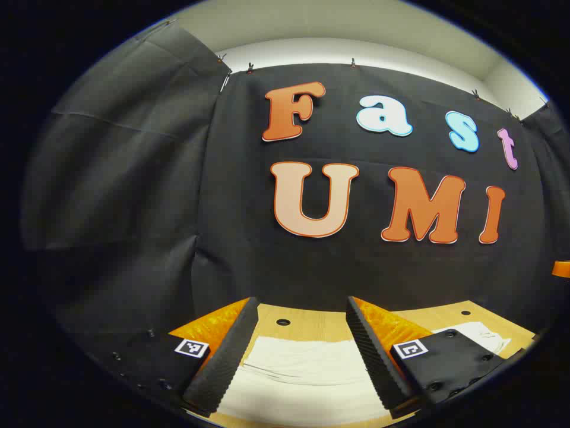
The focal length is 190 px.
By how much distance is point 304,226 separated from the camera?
28.86 inches

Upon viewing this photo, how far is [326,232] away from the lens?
713 mm

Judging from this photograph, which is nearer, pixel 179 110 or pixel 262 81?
pixel 179 110

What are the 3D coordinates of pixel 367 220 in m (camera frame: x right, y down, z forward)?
(0.311, 0.026, 0.668)

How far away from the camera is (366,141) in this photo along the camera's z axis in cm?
64.6

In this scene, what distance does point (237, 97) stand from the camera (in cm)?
75.8

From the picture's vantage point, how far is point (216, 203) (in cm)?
74.4

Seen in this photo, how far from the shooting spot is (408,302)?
636mm

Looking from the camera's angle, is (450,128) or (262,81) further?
(262,81)

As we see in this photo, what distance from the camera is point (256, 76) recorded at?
758mm

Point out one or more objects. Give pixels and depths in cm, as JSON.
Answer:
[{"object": "counter", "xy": [326, 320], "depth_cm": 66.0}]

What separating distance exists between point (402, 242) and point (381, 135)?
494 mm

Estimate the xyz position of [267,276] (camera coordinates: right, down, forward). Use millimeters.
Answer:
(-81, 307, 790)

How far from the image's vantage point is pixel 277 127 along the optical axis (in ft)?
2.43

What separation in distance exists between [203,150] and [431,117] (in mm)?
1023

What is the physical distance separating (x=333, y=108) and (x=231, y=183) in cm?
55.9

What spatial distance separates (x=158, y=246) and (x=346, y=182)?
749 millimetres
